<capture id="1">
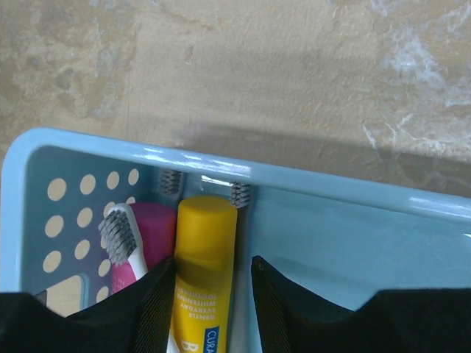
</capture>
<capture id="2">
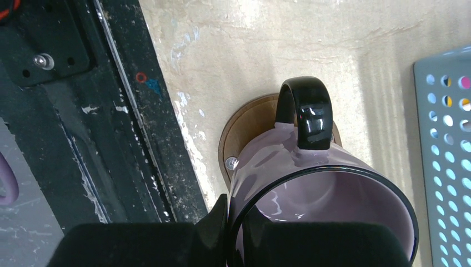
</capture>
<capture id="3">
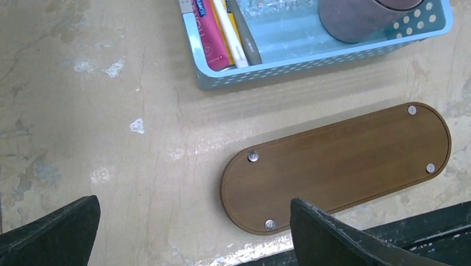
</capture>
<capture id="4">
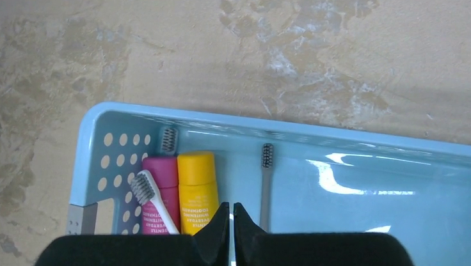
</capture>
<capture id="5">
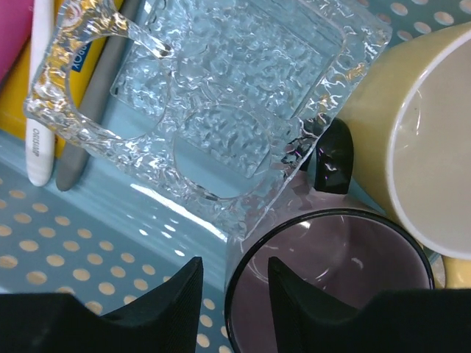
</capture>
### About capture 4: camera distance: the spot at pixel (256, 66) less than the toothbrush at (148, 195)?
no

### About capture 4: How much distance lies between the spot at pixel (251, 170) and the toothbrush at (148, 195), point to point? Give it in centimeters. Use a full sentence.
A string stretched from the spot at pixel (251, 170) to the toothbrush at (148, 195) would measure 8.2 cm.

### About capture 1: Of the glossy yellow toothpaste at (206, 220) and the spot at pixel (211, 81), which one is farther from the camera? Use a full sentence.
As for the spot at pixel (211, 81) and the glossy yellow toothpaste at (206, 220), the farther away is the spot at pixel (211, 81).

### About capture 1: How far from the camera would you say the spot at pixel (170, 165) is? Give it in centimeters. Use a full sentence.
The camera sees the spot at pixel (170, 165) at a depth of 8.8 cm.

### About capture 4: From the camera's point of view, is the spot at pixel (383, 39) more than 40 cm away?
no

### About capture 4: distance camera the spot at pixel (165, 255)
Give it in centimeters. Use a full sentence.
Along the camera's viewing axis, the spot at pixel (165, 255) is 3.4 cm out.

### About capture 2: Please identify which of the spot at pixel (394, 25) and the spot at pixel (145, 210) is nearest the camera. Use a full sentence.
Looking at the spot at pixel (394, 25) and the spot at pixel (145, 210), what sits nearer the lens is the spot at pixel (394, 25).

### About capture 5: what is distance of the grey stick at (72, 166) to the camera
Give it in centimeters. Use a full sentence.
The estimated depth of the grey stick at (72, 166) from the camera is 19.6 cm.

